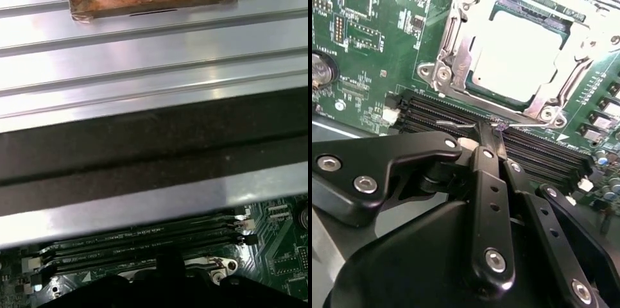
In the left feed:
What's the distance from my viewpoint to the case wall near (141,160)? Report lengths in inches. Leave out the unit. 1.7
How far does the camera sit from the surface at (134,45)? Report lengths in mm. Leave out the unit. 233
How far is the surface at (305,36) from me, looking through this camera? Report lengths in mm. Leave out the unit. 239
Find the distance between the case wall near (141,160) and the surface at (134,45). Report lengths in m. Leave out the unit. 0.217
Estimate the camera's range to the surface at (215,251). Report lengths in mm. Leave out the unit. 182
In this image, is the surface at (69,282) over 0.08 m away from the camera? yes
